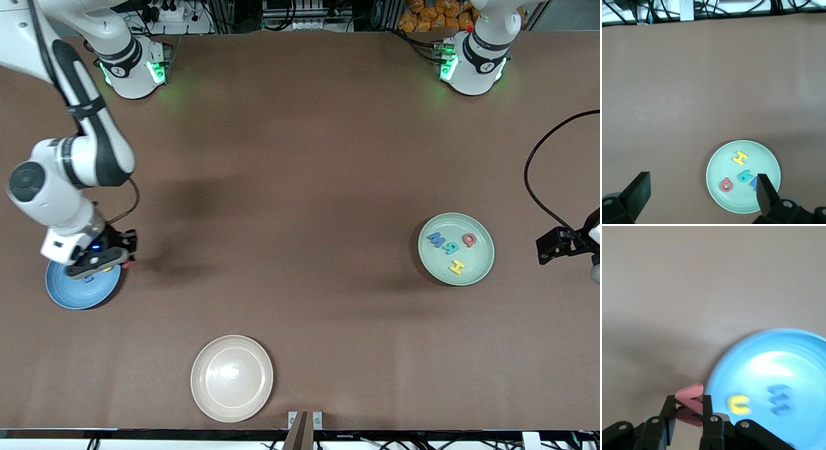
Question: Along the viewing direction, how far away is the red letter located at 689,399?
Answer: The red letter located at 689,399 sits 139 mm from the camera.

Question: What's the range from the camera to the spot at pixel 754,357?
Answer: The spot at pixel 754,357 has a depth from the camera of 240 mm.

Question: Let me know the depth of the blue letter located at 779,395.
Answer: In camera coordinates, the blue letter located at 779,395 has a depth of 240 mm.

